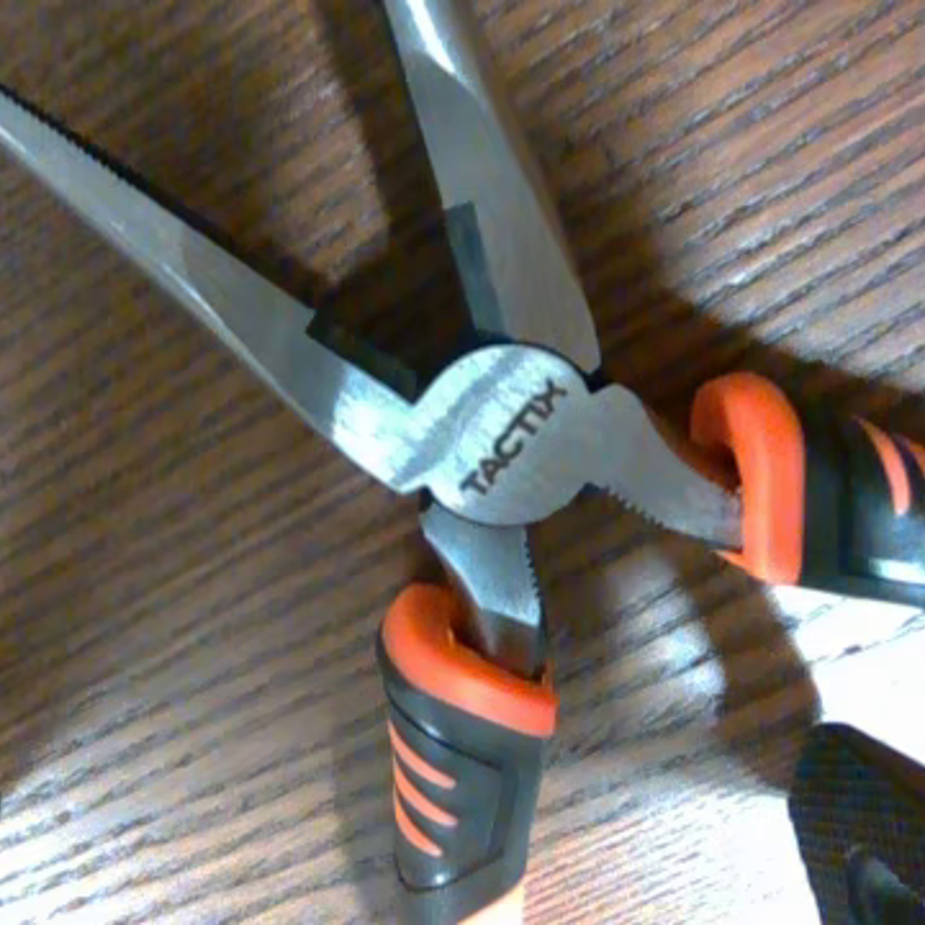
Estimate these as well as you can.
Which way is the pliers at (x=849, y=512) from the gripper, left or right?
right
